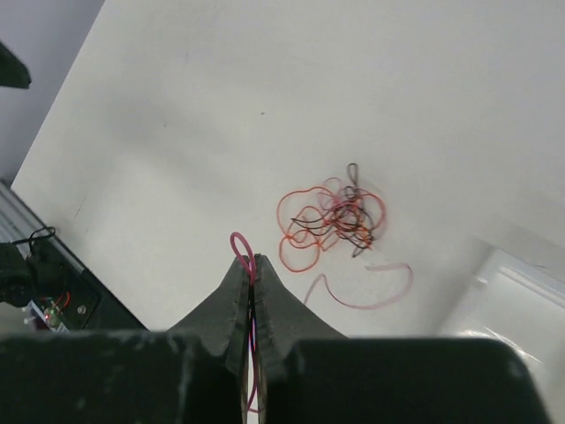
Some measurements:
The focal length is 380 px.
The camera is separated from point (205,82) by 58.0 centimetres.
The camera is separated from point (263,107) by 53.4 centimetres.
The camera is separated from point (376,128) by 46.9 centimetres.
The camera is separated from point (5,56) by 25.2 centimetres.
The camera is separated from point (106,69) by 67.3 centimetres.
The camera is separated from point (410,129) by 45.4 centimetres.
